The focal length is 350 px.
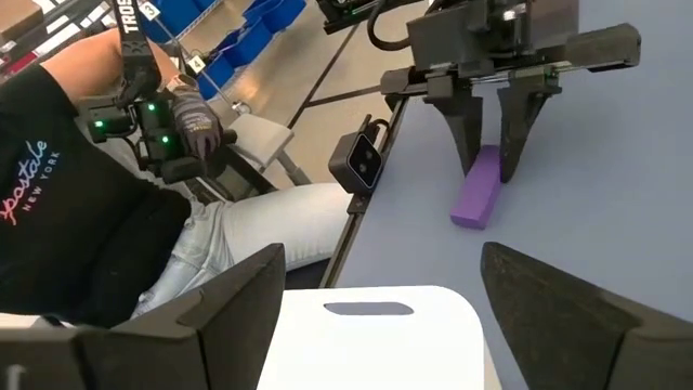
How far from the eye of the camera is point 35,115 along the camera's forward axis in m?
0.519

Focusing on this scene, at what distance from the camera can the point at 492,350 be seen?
21.1cm

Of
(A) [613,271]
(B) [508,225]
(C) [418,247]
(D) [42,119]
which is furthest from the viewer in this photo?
(D) [42,119]

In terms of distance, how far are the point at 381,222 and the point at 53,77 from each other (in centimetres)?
58.1

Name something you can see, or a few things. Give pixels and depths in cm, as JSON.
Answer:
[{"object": "seated person", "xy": [99, 218], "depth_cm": 57.2}]

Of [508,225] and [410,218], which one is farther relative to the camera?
[410,218]

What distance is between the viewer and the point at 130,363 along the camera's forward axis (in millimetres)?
42

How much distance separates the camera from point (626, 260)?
20.3cm

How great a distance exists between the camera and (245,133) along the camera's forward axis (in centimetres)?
78.8

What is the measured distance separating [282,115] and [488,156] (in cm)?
185.0

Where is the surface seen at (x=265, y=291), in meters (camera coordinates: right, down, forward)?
(-0.020, 0.023, 0.086)

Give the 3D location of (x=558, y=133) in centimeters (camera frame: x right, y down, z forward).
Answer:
(17.2, -5.1, 28.4)

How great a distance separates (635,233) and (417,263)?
14.0 cm

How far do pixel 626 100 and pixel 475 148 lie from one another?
0.383 feet

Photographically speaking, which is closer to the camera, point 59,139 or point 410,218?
point 410,218

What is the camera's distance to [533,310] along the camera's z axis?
7.9 cm

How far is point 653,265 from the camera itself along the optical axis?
0.194 metres

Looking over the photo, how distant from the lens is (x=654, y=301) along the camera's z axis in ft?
0.604
